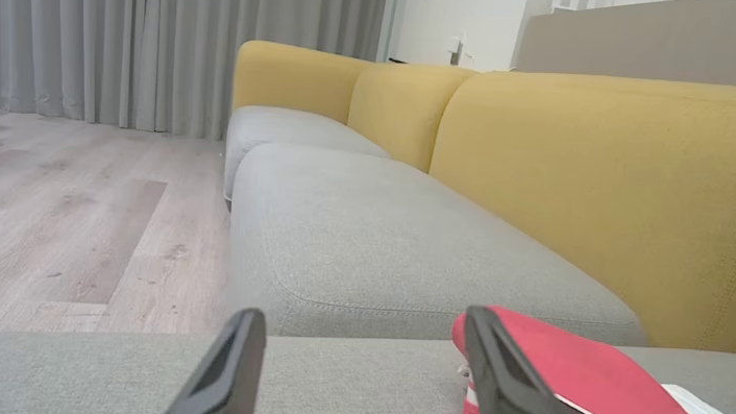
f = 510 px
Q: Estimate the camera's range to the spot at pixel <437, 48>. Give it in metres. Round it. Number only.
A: 2.58
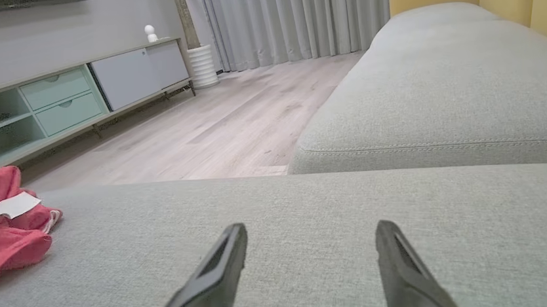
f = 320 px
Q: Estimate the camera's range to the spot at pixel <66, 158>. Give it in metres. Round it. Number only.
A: 2.13
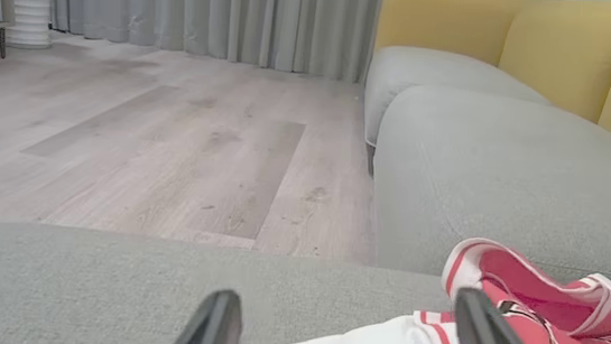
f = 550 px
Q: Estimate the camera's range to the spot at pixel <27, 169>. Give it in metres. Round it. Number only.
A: 1.46
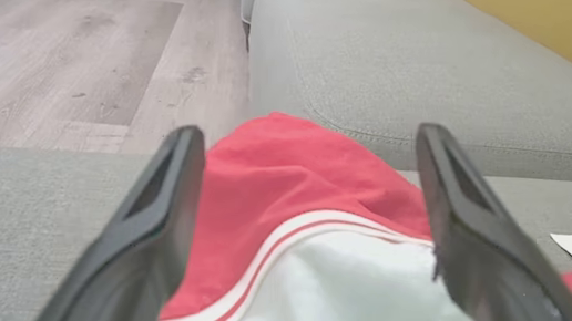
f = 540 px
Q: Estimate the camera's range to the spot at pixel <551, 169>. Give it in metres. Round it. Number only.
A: 0.62
